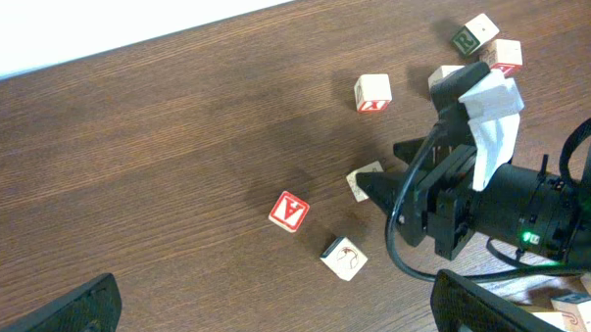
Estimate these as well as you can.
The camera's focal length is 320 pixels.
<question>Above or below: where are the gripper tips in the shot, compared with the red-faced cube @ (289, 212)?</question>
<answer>below</answer>
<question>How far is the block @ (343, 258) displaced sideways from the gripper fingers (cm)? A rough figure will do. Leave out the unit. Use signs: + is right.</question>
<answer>+6</answer>
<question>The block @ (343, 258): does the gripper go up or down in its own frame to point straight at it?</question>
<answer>down</answer>
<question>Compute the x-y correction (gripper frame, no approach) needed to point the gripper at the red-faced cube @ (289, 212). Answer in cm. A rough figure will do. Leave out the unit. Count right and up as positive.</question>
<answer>+1, -9</answer>
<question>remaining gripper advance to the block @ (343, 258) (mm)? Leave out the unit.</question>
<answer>169</answer>
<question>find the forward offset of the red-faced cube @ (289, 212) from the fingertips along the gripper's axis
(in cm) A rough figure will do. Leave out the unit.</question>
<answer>19</answer>
